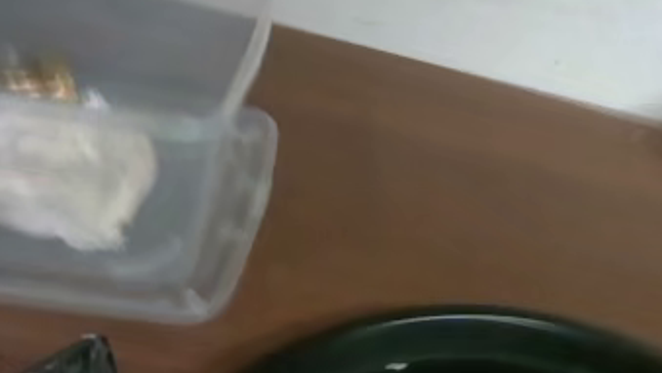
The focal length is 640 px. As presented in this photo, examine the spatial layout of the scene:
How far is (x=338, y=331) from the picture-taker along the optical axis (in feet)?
1.020

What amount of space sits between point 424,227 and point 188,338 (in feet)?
0.529

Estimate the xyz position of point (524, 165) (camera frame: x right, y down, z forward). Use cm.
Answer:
(15.2, -1.7, 48.4)

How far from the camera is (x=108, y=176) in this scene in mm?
336

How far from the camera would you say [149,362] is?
11.65 inches

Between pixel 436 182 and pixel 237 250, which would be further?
pixel 436 182

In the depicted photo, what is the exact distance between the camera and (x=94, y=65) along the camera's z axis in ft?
1.547

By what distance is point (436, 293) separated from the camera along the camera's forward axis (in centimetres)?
35.5

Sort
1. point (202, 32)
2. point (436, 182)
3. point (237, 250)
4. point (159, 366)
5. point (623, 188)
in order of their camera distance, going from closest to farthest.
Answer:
point (159, 366) < point (237, 250) < point (436, 182) < point (623, 188) < point (202, 32)

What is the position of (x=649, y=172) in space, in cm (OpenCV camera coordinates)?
(27.2, -1.1, 51.0)

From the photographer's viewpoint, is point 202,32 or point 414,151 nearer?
point 414,151

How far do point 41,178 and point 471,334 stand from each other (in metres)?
0.215

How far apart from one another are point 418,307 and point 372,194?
0.378 ft

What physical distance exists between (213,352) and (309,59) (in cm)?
32.6

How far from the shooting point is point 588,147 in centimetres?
52.7

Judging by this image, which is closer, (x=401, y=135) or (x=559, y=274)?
(x=559, y=274)

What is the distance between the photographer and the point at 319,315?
33.1 cm

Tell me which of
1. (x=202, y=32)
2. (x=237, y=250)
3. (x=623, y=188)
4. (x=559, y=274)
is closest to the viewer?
(x=237, y=250)

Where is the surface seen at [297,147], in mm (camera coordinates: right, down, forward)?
(-22, -28, 452)

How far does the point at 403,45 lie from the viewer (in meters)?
0.606

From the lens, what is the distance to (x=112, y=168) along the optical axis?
1.136 feet

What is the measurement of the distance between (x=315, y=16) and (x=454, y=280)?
0.334 metres

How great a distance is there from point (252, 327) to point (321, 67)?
29.5 centimetres
